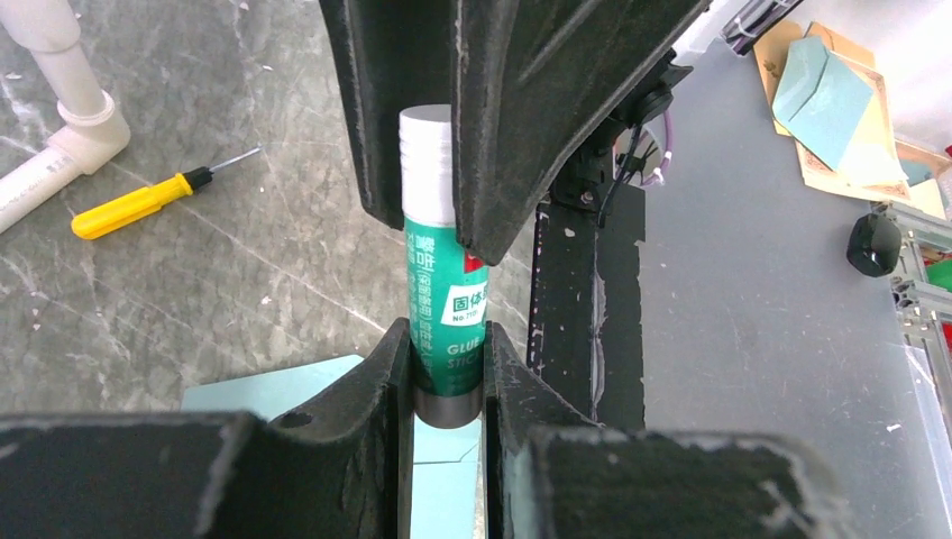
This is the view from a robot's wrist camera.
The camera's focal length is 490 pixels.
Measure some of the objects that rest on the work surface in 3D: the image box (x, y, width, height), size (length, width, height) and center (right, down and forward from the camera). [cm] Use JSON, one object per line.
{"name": "yellow screwdriver", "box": [72, 146, 190, 94], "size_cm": [13.7, 1.8, 1.8], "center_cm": [-23.7, -6.0, 37.7]}

